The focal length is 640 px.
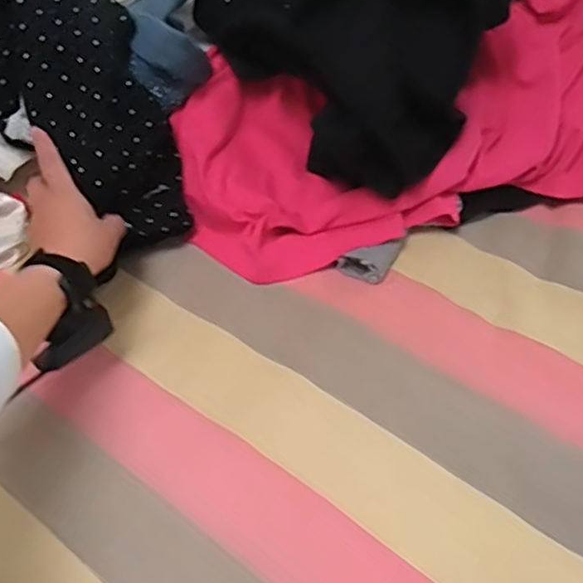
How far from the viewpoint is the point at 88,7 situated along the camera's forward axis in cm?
61.6

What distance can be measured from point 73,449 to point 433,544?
0.965 ft

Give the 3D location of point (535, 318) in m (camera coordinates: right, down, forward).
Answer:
(0.229, 0.024, 0.621)

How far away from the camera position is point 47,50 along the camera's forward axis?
60.3cm

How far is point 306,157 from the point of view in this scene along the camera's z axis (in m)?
0.705

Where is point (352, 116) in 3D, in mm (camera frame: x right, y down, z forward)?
(58, -165, 601)

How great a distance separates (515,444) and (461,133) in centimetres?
30.4

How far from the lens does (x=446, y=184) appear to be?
656mm

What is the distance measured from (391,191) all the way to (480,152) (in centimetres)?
11.2

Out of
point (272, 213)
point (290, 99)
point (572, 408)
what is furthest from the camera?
point (290, 99)

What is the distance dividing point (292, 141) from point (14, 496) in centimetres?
44.8

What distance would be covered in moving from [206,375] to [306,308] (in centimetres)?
11.8

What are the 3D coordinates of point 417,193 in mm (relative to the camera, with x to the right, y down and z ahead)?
(128, -100, 658)

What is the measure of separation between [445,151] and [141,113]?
310 millimetres

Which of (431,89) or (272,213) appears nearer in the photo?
(431,89)

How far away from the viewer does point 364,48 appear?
0.581 meters

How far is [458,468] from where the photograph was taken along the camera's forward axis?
0.560 metres

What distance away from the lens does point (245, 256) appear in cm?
65.4

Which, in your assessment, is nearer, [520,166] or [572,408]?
[572,408]

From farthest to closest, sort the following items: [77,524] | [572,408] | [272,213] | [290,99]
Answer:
1. [290,99]
2. [272,213]
3. [572,408]
4. [77,524]

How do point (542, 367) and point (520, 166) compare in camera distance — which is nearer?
point (542, 367)

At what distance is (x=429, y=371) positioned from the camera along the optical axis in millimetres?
608

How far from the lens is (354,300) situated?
643 millimetres
